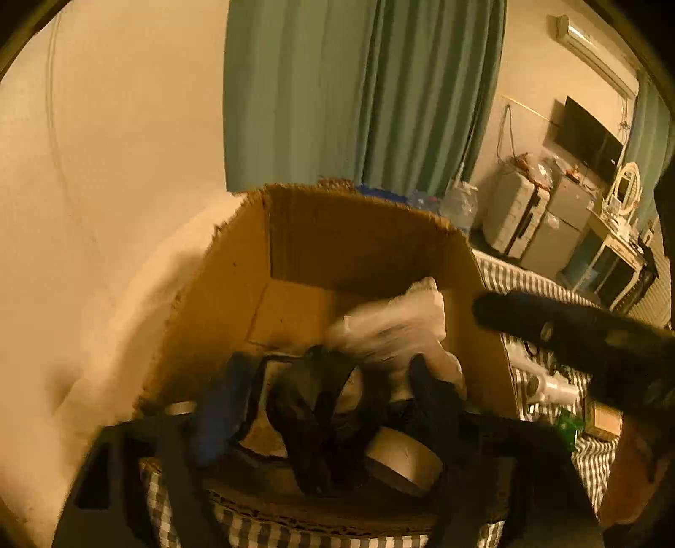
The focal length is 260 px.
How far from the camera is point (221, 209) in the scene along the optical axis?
1.371 ft

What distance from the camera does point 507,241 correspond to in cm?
138.1

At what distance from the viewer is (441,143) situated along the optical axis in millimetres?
1493

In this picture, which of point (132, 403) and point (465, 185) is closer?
point (132, 403)

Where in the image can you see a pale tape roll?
(401, 460)

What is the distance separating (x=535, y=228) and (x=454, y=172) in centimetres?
71.3

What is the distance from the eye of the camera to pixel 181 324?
0.13 meters

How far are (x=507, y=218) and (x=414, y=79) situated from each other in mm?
1121

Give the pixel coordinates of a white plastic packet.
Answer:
(392, 329)

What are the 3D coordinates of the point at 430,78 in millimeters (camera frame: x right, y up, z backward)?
(692, 1416, -1212)

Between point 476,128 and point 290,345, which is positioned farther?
point 476,128

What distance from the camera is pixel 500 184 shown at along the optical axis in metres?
1.39

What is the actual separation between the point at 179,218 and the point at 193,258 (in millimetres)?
88

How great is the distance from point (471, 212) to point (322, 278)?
134.1cm

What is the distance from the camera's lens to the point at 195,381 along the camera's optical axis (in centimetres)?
14.9

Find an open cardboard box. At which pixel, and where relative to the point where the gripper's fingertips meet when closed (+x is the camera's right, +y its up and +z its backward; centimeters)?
[346, 244], offset (2.1, 8.1, -14.6)

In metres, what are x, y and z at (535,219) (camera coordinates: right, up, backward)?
(1.324, 0.433, -1.207)

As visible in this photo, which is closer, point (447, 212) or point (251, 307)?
point (251, 307)

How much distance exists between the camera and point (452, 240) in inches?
9.33

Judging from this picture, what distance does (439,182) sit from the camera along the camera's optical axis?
1.70 m
